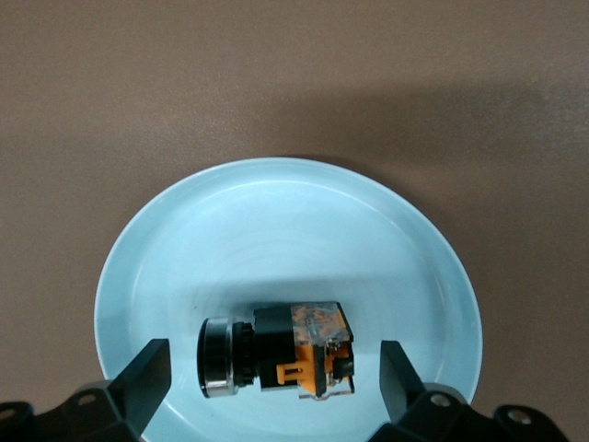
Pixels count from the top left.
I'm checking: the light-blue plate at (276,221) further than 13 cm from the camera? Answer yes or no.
Yes.
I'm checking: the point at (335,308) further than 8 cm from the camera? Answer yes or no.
Yes.
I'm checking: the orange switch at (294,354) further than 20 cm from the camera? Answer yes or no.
No.
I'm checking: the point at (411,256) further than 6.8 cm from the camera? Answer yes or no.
Yes.
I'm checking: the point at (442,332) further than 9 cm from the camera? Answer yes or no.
Yes.
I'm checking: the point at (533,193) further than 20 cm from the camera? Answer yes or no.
No.
